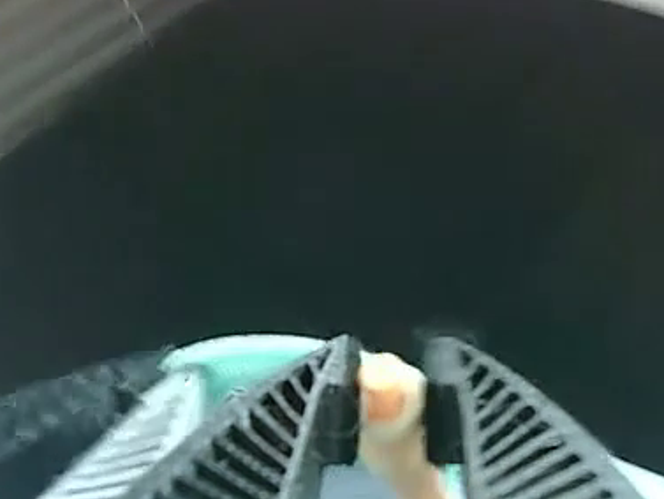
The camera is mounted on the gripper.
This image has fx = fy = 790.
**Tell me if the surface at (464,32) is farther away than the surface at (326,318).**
Yes

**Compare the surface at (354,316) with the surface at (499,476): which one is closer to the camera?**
surface at (499,476)

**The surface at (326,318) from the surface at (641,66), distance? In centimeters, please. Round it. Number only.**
24

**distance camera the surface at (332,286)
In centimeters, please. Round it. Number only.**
44

